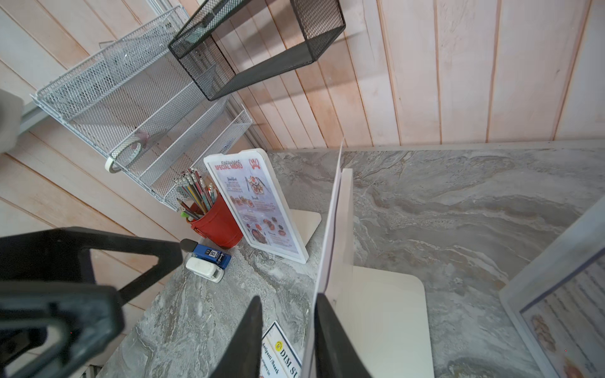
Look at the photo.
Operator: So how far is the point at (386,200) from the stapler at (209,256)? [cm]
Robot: about 41 cm
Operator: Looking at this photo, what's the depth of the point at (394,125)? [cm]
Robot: about 48 cm
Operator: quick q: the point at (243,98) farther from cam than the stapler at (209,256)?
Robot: yes
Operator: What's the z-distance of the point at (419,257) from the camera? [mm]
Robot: about 311 mm
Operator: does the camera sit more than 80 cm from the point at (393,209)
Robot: no
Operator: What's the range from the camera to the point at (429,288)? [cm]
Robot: about 28 cm
